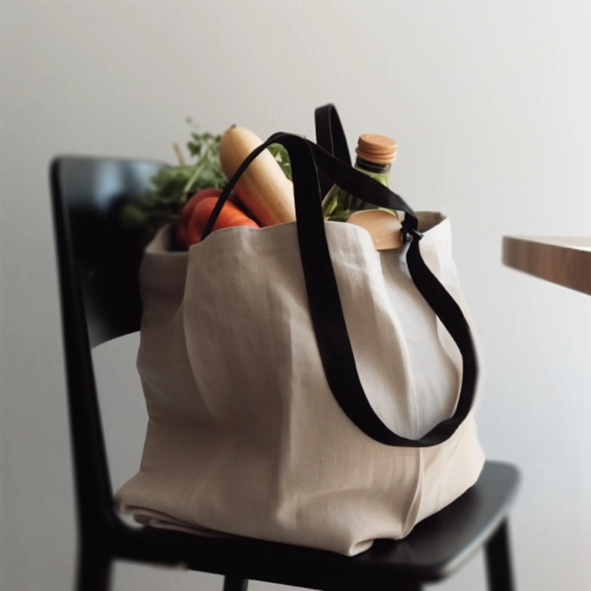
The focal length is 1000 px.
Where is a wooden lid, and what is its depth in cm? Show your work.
Pixel: (376, 149)
Edge pixels: (357, 144), (395, 153)
Span in pixels = √((395 - 357)² + (153 - 144)²) = 39 px
Actual span ≈ 4.0 cm
Depth = focal length · actual span / span in pixels = 1000 · 4.0 / 39 = 102.6 cm
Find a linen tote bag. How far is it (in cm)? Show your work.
Pixel: (304, 374)
Edge pixels: (258, 537), (336, 115)
Span in pixels = √((336 - 258)² + (537 - 115)²) = 429 px
Actual span ≈ 41.6 cm
Depth = focal length · actual span / span in pixels = 1000 · 41.6 / 429 = 97.0 cm
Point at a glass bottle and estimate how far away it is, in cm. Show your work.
Pixel: (368, 165)
Edge pixels: (332, 221), (389, 137)
Span in pixels = √((389 - 332)² + (221 - 137)²) = 102 px
Actual span ≈ 10.4 cm
Depth = focal length · actual span / span in pixels = 1000 · 10.4 / 102 = 102.0 cm
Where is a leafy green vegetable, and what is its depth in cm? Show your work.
Pixel: (185, 182)
Edge pixels: (121, 220), (277, 143)
Span in pixels = √((277 - 121)² + (220 - 143)²) = 174 px
Actual span ≈ 21.1 cm
Depth = focal length · actual span / span in pixels = 1000 · 21.1 / 174 = 121.3 cm
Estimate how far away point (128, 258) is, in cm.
113.7
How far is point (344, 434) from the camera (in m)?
0.942
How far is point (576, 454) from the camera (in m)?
1.546
